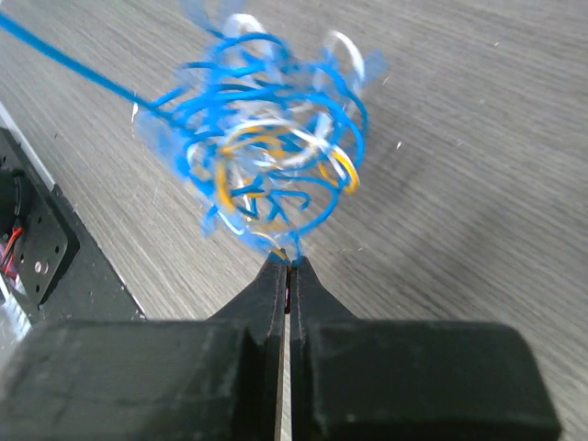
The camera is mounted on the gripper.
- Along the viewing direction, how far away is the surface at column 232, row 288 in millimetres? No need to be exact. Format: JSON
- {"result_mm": 198}
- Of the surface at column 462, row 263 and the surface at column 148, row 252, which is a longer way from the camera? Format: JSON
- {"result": "surface at column 148, row 252"}
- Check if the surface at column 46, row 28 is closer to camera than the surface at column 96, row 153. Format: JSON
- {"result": false}
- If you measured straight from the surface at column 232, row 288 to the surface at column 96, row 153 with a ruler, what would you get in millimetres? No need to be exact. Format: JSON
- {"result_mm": 172}
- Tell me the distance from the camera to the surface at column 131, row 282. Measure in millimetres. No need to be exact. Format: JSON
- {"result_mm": 243}
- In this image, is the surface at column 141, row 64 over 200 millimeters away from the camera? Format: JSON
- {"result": true}
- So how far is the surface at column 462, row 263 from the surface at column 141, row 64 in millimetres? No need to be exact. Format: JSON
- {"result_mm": 255}
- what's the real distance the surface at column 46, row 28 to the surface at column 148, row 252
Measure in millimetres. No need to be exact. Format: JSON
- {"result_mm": 280}
